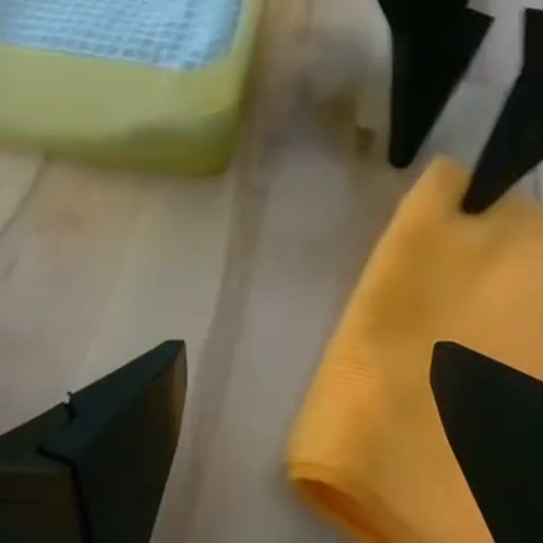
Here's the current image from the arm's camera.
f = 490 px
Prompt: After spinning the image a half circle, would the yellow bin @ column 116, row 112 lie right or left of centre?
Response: right

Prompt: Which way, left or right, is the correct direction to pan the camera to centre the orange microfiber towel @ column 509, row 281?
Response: right

